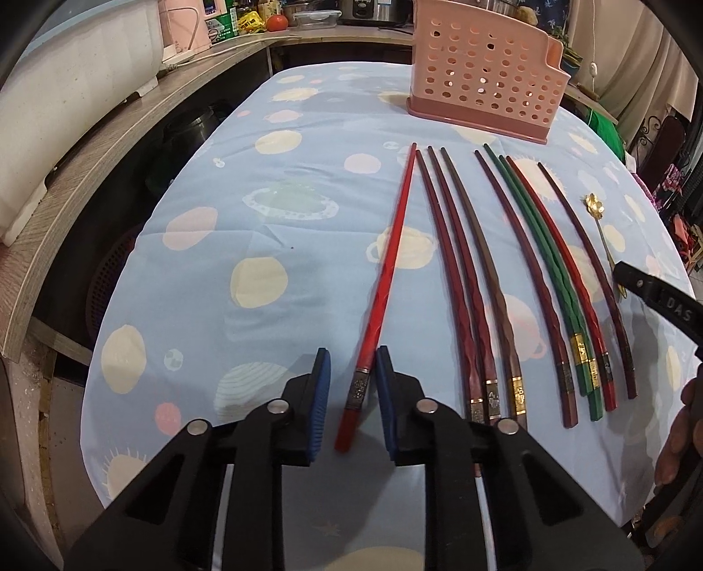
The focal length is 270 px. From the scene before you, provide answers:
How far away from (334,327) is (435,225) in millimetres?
95

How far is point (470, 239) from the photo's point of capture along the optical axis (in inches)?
6.50

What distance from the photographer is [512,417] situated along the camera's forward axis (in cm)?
10.7

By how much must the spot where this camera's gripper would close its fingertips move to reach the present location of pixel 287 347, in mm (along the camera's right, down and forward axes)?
(-32, -3, 0)

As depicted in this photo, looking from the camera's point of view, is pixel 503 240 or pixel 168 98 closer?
pixel 503 240

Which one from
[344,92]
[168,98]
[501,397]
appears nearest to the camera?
[501,397]

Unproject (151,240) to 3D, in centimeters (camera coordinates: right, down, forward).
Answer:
(-16.0, -3.6, 17.0)

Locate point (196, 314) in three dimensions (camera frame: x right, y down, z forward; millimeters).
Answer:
(-92, 17, 139)

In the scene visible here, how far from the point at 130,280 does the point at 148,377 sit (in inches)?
3.21

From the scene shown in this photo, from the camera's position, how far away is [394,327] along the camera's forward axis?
5.36 inches

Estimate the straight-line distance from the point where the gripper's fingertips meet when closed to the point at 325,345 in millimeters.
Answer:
14

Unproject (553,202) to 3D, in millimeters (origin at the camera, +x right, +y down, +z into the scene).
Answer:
(184, -76, 188)

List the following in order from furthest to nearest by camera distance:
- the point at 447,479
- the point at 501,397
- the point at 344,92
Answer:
the point at 344,92 → the point at 501,397 → the point at 447,479

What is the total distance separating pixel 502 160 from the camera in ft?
0.694

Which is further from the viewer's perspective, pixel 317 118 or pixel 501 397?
pixel 317 118

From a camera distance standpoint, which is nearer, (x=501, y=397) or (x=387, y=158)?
(x=501, y=397)

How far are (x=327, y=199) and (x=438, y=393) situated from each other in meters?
0.142

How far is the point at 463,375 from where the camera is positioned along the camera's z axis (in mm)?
122

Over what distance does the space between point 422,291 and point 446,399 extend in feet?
0.194

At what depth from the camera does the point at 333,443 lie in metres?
0.108

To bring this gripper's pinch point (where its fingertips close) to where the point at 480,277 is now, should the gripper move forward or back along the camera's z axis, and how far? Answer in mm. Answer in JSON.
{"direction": "forward", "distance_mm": 20}

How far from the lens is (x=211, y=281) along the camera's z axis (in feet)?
0.493

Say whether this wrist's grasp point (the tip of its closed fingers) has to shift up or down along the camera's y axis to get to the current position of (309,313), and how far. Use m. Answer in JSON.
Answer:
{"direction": "up", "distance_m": 0.020}

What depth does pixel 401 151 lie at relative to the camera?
0.213 metres

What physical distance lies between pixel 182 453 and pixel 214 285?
0.114 metres

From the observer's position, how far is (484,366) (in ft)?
0.398

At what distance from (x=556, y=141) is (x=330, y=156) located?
315 mm
